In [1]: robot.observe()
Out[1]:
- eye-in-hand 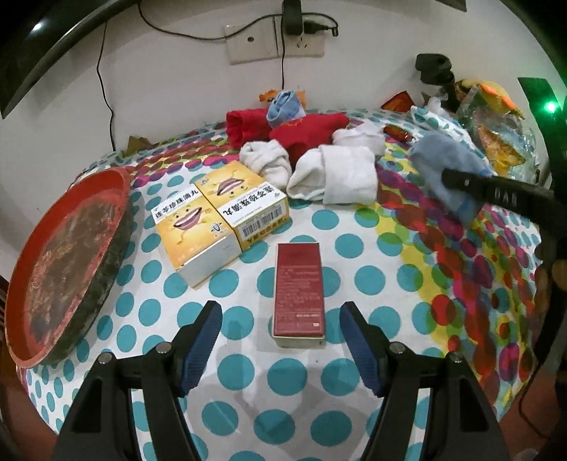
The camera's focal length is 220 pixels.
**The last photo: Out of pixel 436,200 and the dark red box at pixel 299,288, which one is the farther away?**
pixel 436,200

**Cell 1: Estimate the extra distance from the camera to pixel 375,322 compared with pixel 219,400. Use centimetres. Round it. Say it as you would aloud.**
two centimetres

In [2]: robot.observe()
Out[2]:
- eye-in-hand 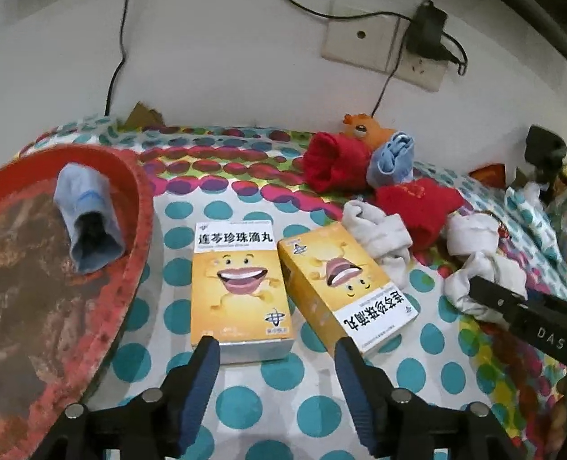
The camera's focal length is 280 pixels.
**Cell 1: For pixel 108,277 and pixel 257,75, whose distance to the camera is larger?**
pixel 257,75

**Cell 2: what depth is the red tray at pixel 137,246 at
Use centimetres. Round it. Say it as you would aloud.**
fourteen centimetres

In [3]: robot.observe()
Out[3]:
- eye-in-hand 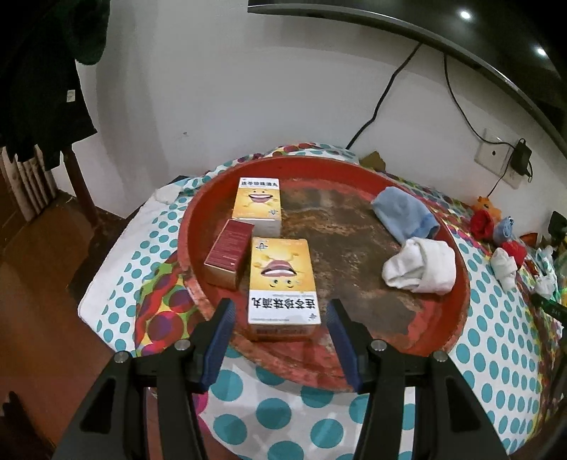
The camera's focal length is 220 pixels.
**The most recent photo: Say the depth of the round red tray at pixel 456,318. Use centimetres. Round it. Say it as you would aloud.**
fourteen centimetres

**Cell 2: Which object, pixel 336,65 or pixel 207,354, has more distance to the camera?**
pixel 336,65

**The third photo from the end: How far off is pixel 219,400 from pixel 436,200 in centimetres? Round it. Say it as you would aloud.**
twenty-seven centimetres

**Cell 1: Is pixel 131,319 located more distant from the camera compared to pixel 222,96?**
no

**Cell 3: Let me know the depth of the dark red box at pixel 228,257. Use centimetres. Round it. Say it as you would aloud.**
seventeen centimetres

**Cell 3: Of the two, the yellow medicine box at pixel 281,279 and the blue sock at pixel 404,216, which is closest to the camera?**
the yellow medicine box

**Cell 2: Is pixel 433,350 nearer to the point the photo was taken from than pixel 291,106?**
yes

